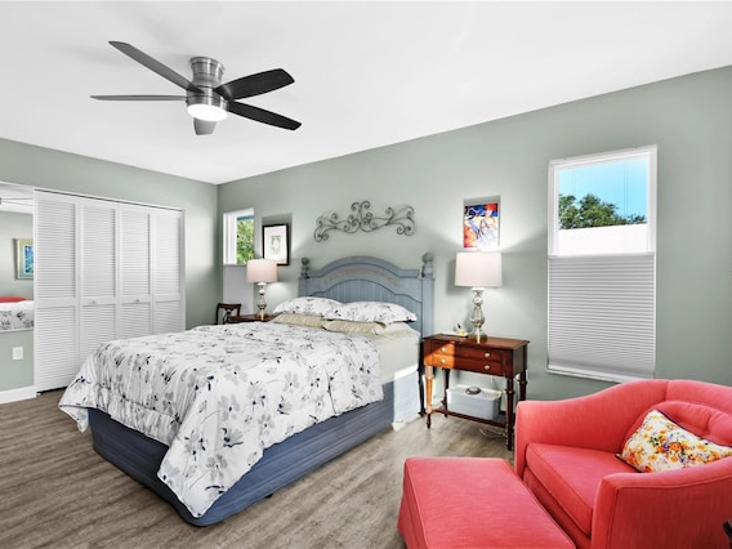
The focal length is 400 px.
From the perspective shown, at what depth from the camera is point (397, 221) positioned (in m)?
4.14

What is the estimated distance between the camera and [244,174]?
5.46m

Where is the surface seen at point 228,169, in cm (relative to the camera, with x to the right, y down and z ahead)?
(-179, -137, 518)

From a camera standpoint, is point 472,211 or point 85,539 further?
point 472,211

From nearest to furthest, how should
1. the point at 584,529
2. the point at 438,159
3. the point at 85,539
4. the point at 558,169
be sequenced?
the point at 584,529 → the point at 85,539 → the point at 558,169 → the point at 438,159

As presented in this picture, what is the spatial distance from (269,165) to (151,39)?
2723mm

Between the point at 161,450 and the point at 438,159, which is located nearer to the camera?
the point at 161,450

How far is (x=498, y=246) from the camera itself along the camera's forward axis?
3.51 meters

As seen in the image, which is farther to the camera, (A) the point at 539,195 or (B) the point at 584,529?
(A) the point at 539,195

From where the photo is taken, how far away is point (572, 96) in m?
3.05

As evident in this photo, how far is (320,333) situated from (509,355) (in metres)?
1.55

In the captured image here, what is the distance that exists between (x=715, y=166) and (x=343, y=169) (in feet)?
10.8

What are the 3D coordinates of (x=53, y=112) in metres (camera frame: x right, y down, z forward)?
(-2.65, -1.37, 3.36)

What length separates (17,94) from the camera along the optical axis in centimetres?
302

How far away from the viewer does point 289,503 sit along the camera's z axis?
2.27m

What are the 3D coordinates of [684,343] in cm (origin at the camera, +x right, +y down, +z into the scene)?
(218, 47, 271)

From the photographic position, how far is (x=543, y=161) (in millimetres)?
3281

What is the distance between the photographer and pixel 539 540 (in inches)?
53.3

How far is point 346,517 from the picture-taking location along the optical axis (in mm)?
2141

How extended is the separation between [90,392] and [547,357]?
3.47m

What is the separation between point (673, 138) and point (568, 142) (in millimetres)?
668

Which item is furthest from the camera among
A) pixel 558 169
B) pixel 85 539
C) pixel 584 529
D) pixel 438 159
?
pixel 438 159

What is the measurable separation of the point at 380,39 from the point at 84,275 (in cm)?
430
